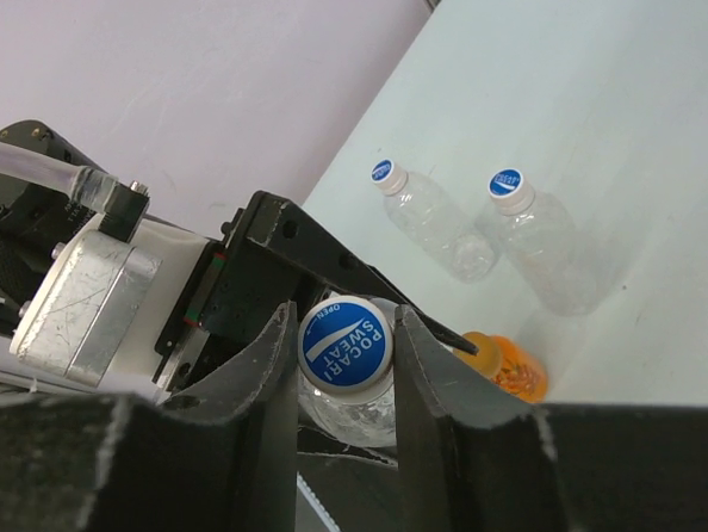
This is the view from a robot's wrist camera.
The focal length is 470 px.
Work out how far the orange bottle at (x=505, y=369) is from the camera's viewpoint.
(A) 16.7 inches
(B) 9.2 inches
=> A
How far does the camera sit from the spot at pixel (x=389, y=183)?
(A) 10.1 inches
(B) 17.9 inches
=> B
distance camera the blue cap at (x=345, y=342)
(A) 10.3 inches
(B) 41.2 inches
(C) 20.6 inches
(D) 5.1 inches
=> D
Is it more than 10 inches from the camera to the spot at pixel (x=104, y=344)?
(A) Yes
(B) No
=> B
Distance of the orange bottle at (x=505, y=369) relative to the counter at (x=610, y=117)?
(A) 8.3 inches
(B) 14.0 inches
=> B
Could you estimate how far the counter at (x=610, y=117) is from the camera?
(A) 3.9 inches
(B) 12.4 inches
(C) 7.0 inches
(D) 22.3 inches
=> D
